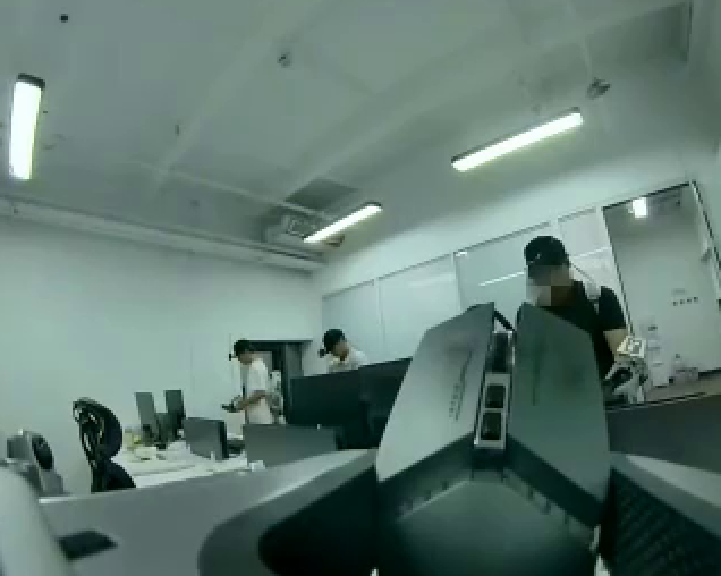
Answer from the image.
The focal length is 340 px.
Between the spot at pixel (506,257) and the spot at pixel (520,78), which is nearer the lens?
The spot at pixel (520,78) is closest.
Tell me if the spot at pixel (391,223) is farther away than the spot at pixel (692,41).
yep
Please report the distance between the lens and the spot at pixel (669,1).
Approximately 1.29 meters.
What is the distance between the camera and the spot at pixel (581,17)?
That's 1.77 meters.
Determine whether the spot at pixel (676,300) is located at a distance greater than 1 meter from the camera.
yep
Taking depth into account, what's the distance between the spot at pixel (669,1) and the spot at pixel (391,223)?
My estimate is 3.62 meters.
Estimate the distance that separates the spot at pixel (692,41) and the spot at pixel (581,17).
Around 1.10 meters.
